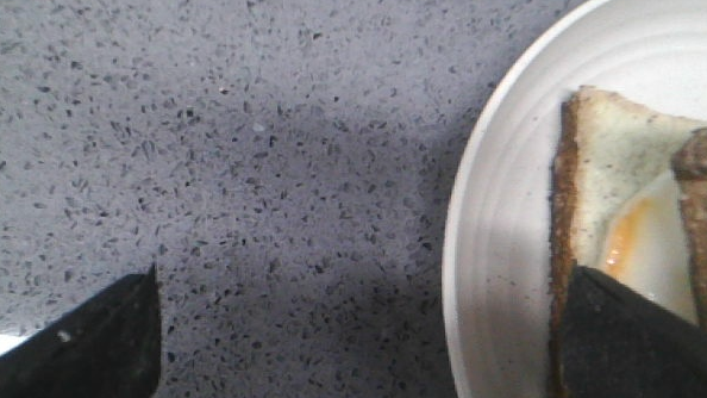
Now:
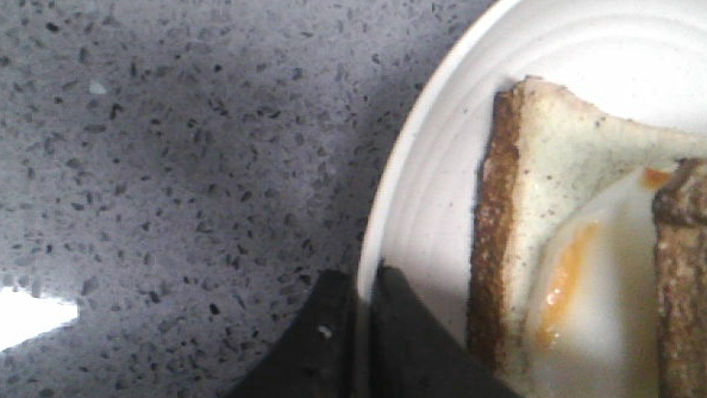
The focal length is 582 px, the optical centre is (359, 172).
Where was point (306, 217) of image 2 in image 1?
[419, 198]
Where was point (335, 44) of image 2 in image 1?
[418, 66]
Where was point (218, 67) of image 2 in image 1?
[336, 98]
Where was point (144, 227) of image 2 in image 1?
[304, 219]
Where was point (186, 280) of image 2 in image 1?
[339, 255]
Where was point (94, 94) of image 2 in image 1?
[257, 132]
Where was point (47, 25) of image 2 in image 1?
[220, 91]
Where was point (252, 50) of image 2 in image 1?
[358, 82]
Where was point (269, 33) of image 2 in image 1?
[369, 67]
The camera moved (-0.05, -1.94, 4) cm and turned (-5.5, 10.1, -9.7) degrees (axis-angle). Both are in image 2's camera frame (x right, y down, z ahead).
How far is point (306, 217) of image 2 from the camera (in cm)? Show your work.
In image 1: (419, 198)
Lens distortion: small
With the camera's turn undone = (419, 198) rotated by (5.5, -10.1, 9.7) degrees = (316, 143)
Disparity in y = 143 − 217 = -74 px
Pixels from centre = 143 − 172 = -29 px
Depth = (focal length × move down − pixels from centre × move ahead) ÷ disparity = (582 × (-1.94) − (-29) × 4) ÷ (-74) = (-1129.08 − (-116)) ÷ (-74) = -1013.08 ÷ (-74) = 13.7 cm
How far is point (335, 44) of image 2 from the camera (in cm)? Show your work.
In image 1: (418, 66)
Lens distortion: small
With the camera's turn undone = (418, 66) rotated by (5.5, -10.1, 9.7) degrees = (338, 11)
Disparity in y = 11 − 44 = -33 px
Pixels from centre = 11 − 172 = -161 px
Depth = (focal length × move down − pixels from centre × move ahead) ÷ disparity = (582 × (-1.94) − (-161) × 4) ÷ (-33) = (-1129.08 − (-644)) ÷ (-33) = -485.08 ÷ (-33) = 14.7 cm
